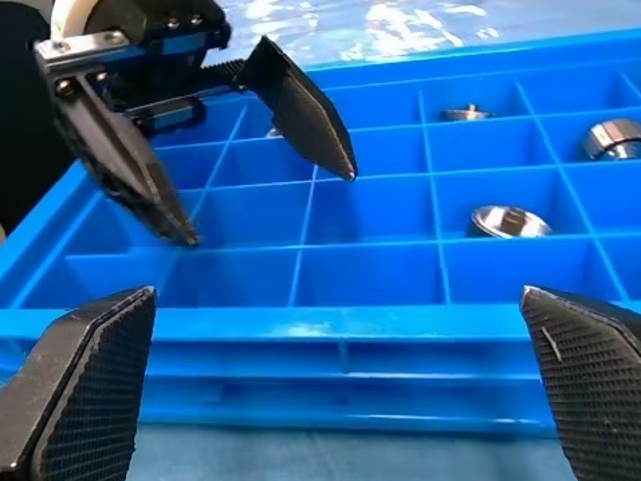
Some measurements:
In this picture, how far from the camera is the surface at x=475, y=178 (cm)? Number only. 24.0
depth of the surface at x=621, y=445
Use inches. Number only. 3.1
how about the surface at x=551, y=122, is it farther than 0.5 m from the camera no
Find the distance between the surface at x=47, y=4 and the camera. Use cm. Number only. 22.6
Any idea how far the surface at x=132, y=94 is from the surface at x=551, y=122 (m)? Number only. 0.198
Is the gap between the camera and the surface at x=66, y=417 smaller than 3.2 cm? no
